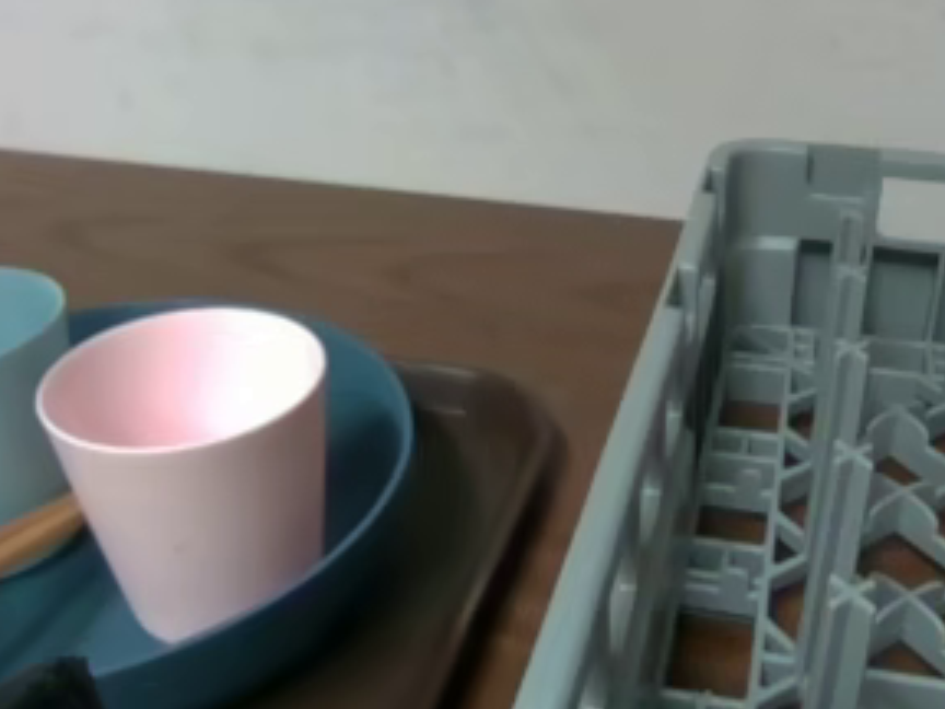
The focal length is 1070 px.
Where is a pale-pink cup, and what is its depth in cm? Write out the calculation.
Pixel: (185, 395)
Edge pixels: (150, 317), (277, 588)
Apparent span = √((277 - 150)² + (588 - 317)²) = 299 px
Physical span ≈ 8.9 cm
Distance from the camera = focal length × physical span / apparent span = 1070 × 8.9 / 299 = 31.8 cm
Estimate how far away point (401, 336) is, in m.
0.502
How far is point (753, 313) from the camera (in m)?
0.478
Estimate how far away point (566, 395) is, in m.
0.459
